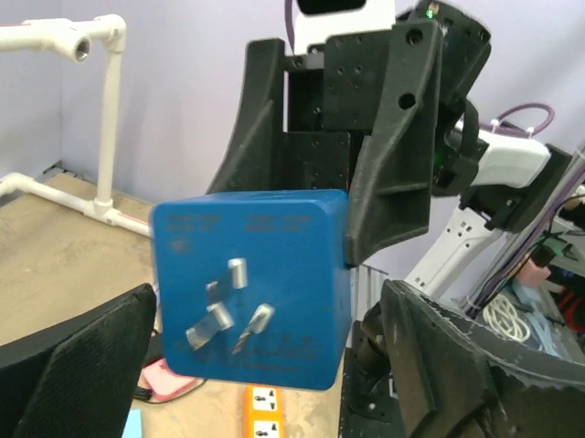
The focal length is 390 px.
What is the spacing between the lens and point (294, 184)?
0.22 metres

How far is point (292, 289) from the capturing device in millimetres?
121

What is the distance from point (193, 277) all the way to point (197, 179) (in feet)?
2.66

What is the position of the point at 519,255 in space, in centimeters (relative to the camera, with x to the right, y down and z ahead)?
(47.0, 7.5, 80.4)

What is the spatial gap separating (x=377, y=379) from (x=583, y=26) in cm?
66.0

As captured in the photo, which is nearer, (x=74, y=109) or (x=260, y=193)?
(x=260, y=193)

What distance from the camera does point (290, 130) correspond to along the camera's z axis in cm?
22.5

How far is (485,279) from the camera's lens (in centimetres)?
86.0

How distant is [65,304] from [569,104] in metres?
0.91

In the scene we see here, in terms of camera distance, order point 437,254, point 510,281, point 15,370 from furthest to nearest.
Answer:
point 510,281 → point 437,254 → point 15,370

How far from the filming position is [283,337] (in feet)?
0.40

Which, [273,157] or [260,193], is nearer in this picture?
[260,193]

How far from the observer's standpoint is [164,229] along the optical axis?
0.423ft

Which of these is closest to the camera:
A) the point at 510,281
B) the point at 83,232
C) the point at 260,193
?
the point at 260,193

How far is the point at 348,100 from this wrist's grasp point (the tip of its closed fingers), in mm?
110

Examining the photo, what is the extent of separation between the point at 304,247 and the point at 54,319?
61.4 cm

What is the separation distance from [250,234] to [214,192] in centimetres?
6.0

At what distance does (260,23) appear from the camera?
0.72 metres

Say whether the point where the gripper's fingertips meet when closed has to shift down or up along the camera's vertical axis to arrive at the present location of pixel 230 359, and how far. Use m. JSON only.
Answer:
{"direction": "down", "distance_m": 0.021}

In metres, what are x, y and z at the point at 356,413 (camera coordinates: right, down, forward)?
(0.102, 0.308, 0.615)

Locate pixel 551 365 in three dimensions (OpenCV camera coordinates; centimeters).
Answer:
(4.7, 2.6, 7.0)

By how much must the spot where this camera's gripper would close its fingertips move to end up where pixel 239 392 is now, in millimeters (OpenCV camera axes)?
(-74, 237, 440)

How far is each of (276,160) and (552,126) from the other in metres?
0.69

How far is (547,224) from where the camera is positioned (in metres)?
0.73

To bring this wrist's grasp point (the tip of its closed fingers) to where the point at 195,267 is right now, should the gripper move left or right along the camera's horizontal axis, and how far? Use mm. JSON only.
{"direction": "left", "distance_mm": 25}

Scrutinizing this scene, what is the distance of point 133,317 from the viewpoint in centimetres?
12.4
